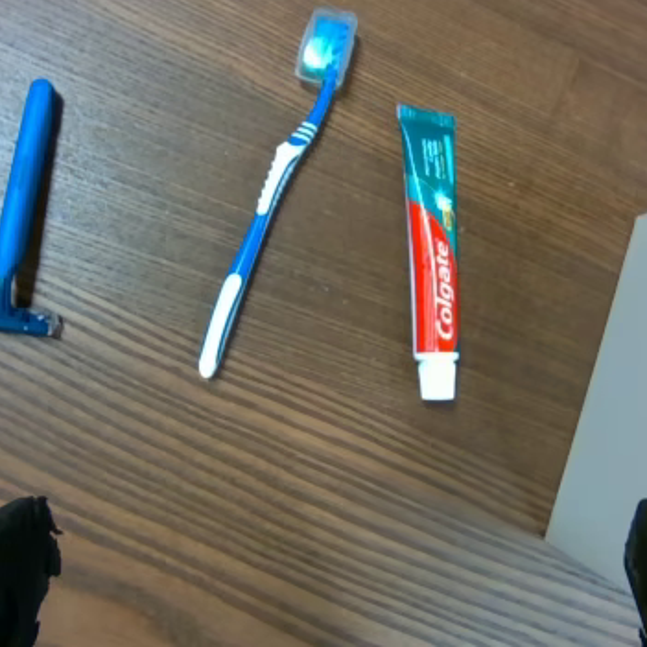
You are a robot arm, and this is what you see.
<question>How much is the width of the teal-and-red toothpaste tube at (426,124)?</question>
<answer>My estimate is 2.3 cm.</answer>
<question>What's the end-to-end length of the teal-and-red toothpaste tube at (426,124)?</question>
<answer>Looks like 14.2 cm.</answer>
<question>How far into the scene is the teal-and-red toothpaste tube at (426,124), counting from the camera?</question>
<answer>29.5 cm from the camera.</answer>
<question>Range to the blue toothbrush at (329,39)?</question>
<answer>Maybe 28.6 cm.</answer>
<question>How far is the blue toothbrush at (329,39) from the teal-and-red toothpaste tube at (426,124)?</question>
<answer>Looks like 6.2 cm.</answer>
